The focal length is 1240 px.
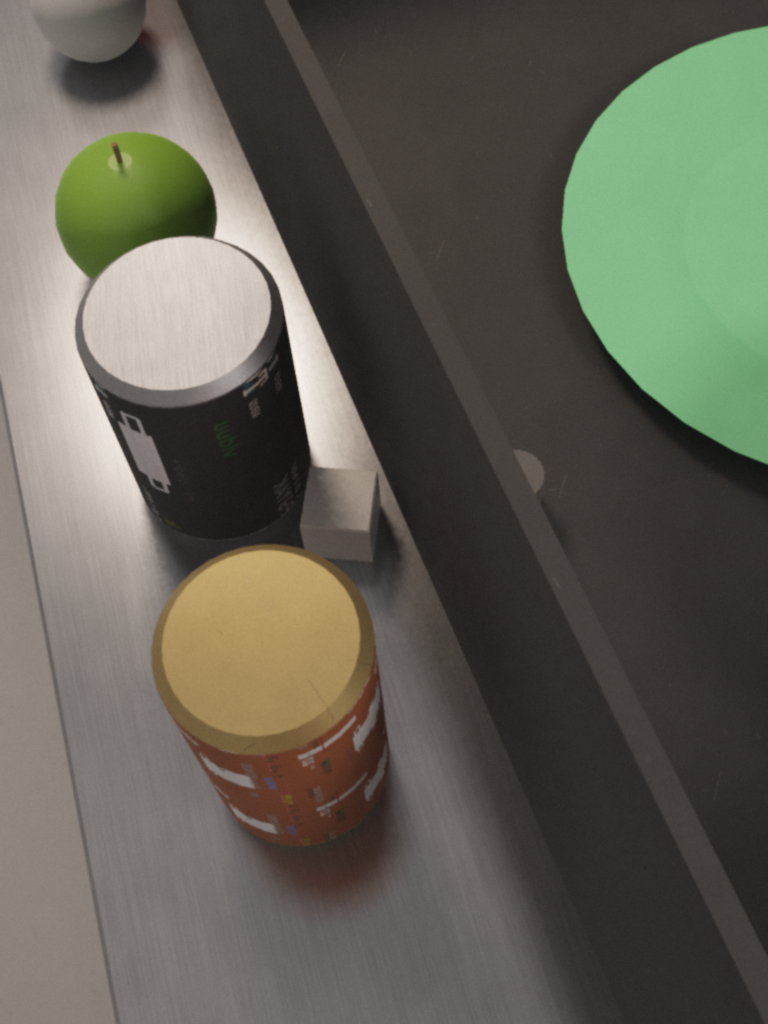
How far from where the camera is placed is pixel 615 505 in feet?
1.68

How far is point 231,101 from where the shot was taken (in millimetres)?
591

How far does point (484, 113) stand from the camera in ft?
2.02

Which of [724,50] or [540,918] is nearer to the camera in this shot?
[540,918]

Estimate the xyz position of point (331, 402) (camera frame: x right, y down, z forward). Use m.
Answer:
(-0.023, -0.048, 0.544)

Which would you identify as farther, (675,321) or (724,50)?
(724,50)

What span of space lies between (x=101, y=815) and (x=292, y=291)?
250mm

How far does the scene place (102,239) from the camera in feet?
1.73

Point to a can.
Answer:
[198, 384]

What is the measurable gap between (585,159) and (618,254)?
5.5 centimetres

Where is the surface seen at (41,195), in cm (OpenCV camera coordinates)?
(-16.8, -15.5, 60.7)

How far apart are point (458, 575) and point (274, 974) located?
0.15 m

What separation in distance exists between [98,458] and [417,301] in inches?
8.90

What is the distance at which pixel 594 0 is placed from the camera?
2.132ft

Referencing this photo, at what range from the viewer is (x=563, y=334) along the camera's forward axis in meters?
0.55

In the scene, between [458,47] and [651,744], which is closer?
[651,744]

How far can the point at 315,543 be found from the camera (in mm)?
497

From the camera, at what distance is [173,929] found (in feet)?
1.45
